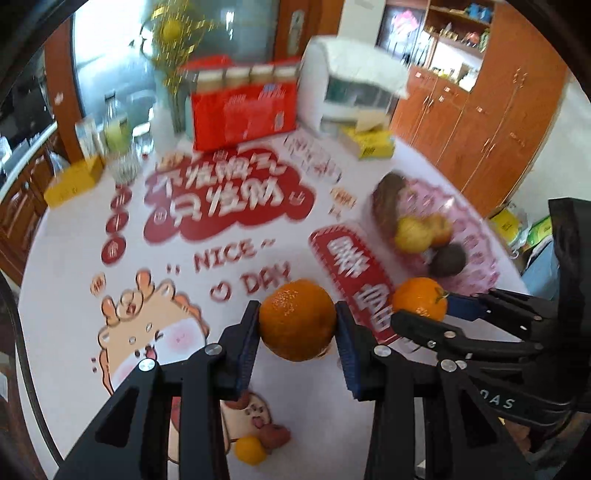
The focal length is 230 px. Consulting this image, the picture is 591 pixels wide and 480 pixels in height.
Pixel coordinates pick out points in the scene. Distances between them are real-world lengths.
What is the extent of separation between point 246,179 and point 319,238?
197 millimetres

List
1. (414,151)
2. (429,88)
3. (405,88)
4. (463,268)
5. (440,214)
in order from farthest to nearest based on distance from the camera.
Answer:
(429,88) > (414,151) > (405,88) > (440,214) > (463,268)

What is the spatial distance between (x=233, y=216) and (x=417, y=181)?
1.201 ft

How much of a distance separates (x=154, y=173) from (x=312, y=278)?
0.419 meters

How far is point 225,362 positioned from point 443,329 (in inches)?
4.80

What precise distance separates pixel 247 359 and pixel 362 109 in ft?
2.037

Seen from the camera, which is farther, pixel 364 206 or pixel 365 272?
pixel 364 206

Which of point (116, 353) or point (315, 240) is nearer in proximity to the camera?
point (116, 353)

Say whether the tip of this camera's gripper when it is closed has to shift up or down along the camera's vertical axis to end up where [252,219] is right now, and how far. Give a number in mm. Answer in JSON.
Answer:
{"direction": "up", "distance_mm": 86}

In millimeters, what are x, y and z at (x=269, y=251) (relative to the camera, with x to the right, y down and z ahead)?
(-36, 2, 338)

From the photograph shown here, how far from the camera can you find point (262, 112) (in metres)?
0.479

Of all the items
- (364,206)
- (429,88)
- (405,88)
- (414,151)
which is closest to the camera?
(364,206)

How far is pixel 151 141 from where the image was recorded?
1.491 feet

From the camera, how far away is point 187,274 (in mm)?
297

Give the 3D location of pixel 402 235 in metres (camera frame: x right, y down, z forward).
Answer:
(0.170, -0.024, 0.327)

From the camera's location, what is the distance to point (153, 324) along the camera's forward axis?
24.6 cm

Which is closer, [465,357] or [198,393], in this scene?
[198,393]

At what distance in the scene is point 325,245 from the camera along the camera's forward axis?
14.10 inches

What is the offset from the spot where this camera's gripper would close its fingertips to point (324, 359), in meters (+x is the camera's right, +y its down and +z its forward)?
(0.037, 0.098, 0.123)

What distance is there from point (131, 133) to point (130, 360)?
1.788 ft

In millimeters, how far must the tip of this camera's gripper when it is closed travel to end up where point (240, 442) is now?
175

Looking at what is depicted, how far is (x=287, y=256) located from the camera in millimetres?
336

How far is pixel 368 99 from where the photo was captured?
52.2 cm

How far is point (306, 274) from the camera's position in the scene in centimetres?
32.3

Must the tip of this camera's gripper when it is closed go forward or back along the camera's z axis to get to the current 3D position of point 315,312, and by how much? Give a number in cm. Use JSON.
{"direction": "back", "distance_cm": 2.6}

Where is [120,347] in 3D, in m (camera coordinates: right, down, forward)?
(-0.230, 0.129, 0.216)

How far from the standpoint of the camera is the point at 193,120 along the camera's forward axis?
1.346 feet
